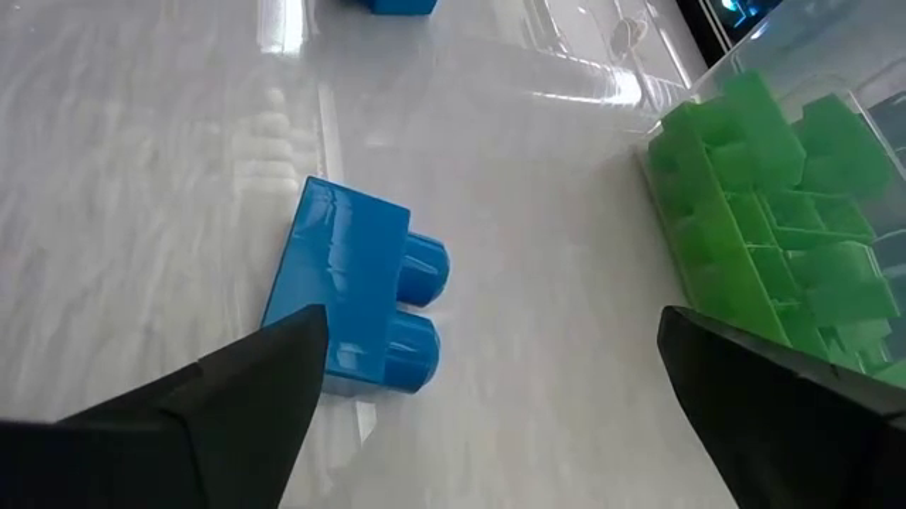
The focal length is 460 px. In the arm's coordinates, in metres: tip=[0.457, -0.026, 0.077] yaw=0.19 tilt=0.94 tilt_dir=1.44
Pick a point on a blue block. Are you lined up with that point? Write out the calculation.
Blue block: pixel (360, 266)
Going straight down, the gripper lands at: (422, 381)
Offset right in the picture ≈ -0.025 m
Offset up in the picture ≈ 0.033 m
Picture right, in the arm's axes = (cos(yaw), sin(yaw)) = (cos(0.19), sin(0.19)) = (0.982, 0.189)
Picture up, in the arm's axes = (-sin(yaw), cos(yaw)) = (-0.189, 0.982)
Move = offset right × picture right + offset up × picture up = -0.025 × (0.982, 0.189) + 0.033 × (-0.189, 0.982) = (-0.031, 0.028) m
Goal = tip + move = (0.457, -0.026) + (-0.031, 0.028) = (0.426, 0.002) m
Length of the move = √((-0.031)² + 0.028²) = 0.042 m
Lined up (within 0.02 m)? 0.042 ≥ 0.02, so no
